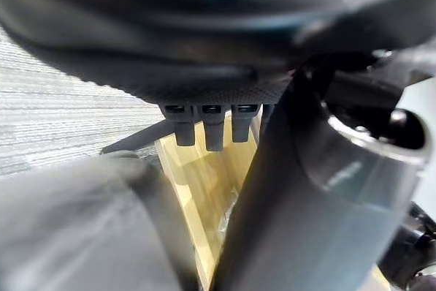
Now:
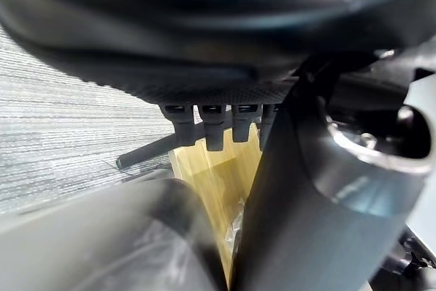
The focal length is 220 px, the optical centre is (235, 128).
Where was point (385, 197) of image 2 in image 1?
moved
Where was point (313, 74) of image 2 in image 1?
on the gripper
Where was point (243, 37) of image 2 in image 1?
on the gripper
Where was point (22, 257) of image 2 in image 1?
out of view
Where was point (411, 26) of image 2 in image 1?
on the gripper
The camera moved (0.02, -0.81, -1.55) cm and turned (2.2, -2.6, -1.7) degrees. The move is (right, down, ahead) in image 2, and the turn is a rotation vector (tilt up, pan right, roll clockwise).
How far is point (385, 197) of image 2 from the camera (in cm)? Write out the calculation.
Same point in image 1: it moved, so can't triangulate
Depth ≈ 4.8 cm
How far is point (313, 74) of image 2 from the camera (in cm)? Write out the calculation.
Same point in image 1: it moves with the camera, so can't triangulate
Depth ≈ 6.8 cm
